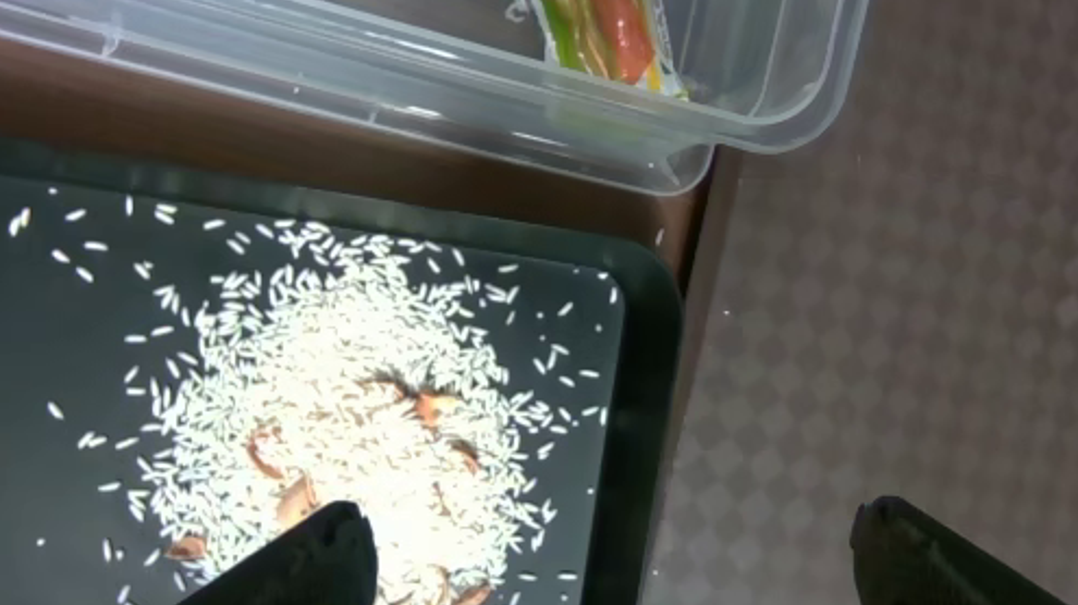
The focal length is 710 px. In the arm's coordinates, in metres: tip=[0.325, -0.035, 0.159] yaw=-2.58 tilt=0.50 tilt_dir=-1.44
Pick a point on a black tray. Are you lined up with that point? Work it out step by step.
Black tray: pixel (16, 327)
Going straight down, the gripper lands at: (502, 378)
Error right in the image ≈ -0.154 m
Error up in the image ≈ 0.019 m
Image right, in the arm's axes = (cos(yaw), sin(yaw)) = (cos(-2.58), sin(-2.58)) = (-0.846, -0.533)
Image up, in the arm's axes = (-sin(yaw), cos(yaw)) = (0.533, -0.846)
Move = error right * image right + error up * image up = -0.154 * (-0.846, -0.533) + 0.019 * (0.533, -0.846) = (0.140, 0.066) m
Goal = tip + move = (0.325, -0.035) + (0.140, 0.066) = (0.465, 0.031) m
Length of the move = sqrt(0.140^2 + 0.066^2) = 0.155 m
Lined up (within 0.02 m)? 0.155 >= 0.02, so no
